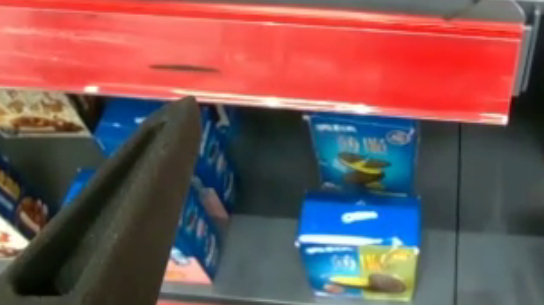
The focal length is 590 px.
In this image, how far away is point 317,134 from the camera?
1.798 feet

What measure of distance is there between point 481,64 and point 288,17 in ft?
0.243

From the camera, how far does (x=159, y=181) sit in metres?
0.106

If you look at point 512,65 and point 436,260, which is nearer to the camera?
point 512,65

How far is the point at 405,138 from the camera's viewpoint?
523mm

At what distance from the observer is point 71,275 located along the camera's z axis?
8.9 centimetres

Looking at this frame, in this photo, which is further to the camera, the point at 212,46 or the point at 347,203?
the point at 347,203

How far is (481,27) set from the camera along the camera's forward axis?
0.662 ft

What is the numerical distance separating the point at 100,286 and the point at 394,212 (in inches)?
16.07

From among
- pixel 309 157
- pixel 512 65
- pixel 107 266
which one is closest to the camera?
pixel 107 266

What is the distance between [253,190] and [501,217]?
26.3 centimetres

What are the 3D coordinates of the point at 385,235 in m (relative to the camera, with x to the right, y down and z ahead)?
(0.092, 0.067, 0.467)

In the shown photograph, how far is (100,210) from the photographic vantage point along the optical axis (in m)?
0.098

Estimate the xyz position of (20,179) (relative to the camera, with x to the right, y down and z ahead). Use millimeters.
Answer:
(-235, 25, 625)

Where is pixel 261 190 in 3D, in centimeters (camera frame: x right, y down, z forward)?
(-0.8, 4.0, 64.7)

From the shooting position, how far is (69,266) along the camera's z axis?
0.090 meters

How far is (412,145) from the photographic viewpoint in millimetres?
531

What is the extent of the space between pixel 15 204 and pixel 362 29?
1.619ft

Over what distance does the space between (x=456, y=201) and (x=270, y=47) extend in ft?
1.396

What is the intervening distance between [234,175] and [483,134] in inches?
10.84

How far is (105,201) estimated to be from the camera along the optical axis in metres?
0.099

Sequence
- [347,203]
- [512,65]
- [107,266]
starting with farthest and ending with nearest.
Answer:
1. [347,203]
2. [512,65]
3. [107,266]

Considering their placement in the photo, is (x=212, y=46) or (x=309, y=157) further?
(x=309, y=157)
